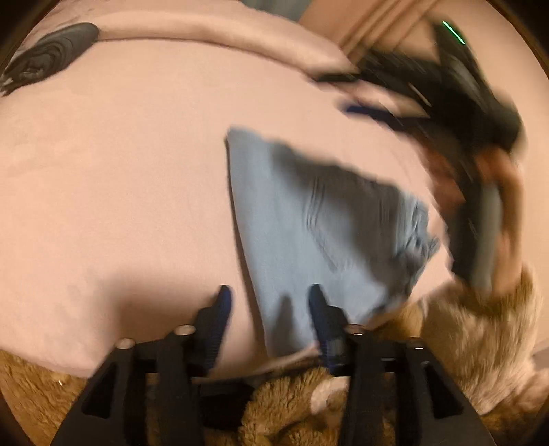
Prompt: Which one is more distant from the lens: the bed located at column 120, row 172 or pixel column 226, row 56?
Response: Pixel column 226, row 56.

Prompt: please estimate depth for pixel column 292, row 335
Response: Around 0.148 metres.

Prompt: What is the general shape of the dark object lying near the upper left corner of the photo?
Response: Elongated and rounded

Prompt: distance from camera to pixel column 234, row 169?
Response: Around 0.176 metres.

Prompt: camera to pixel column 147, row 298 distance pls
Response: Around 0.117 metres.

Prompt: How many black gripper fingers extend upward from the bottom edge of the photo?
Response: Two

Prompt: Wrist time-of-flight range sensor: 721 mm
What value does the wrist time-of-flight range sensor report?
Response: 721 mm

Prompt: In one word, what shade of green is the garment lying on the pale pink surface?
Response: Blue

